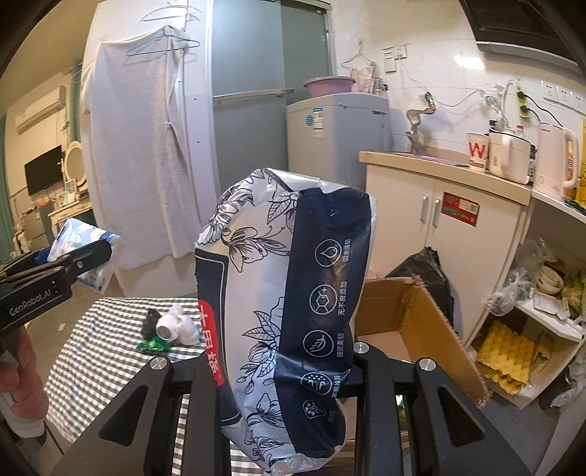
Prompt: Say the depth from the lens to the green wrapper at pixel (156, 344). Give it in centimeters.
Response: 35.8

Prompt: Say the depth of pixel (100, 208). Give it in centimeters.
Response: 85.9

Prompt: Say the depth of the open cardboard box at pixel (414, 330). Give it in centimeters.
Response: 37.7

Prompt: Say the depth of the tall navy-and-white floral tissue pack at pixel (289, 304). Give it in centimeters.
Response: 6.8

